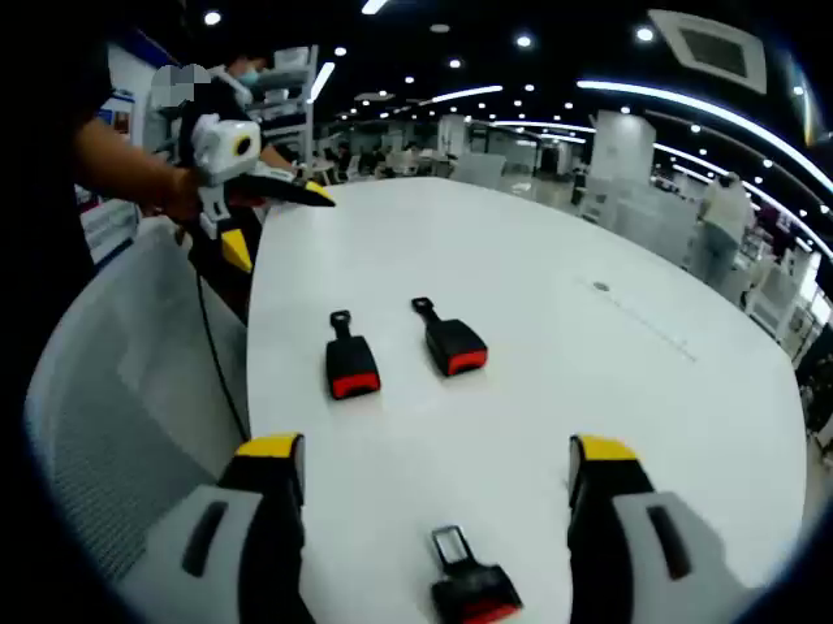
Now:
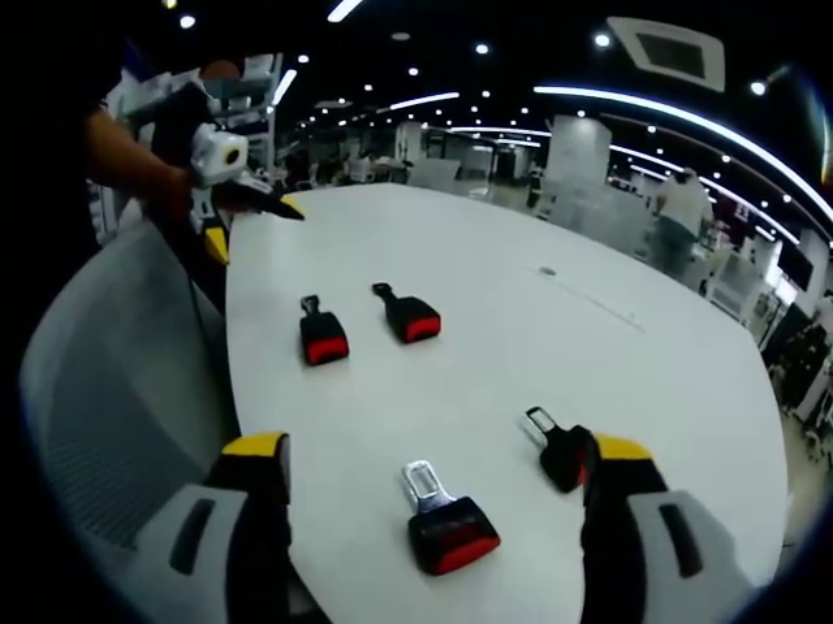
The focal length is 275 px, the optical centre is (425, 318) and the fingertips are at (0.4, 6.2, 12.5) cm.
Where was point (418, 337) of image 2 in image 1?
[461, 369]
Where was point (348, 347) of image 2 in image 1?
[379, 381]
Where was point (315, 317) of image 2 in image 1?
[344, 342]
